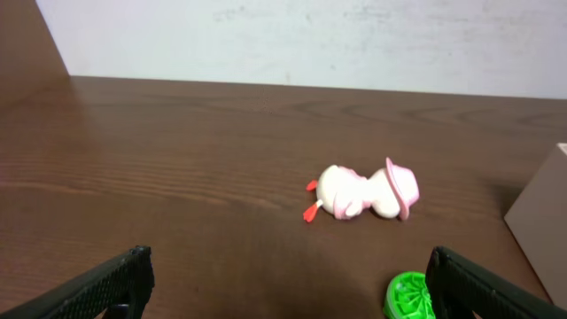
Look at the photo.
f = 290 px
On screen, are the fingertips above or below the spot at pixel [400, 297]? above
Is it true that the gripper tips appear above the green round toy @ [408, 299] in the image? yes
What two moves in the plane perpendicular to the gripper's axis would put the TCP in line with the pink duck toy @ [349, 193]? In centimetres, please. 6.6 centimetres right; 9.0 centimetres down
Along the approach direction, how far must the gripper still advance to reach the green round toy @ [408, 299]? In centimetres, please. roughly 7.9 centimetres
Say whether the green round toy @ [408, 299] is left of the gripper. no
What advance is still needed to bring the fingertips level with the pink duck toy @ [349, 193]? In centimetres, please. roughly 18.2 centimetres
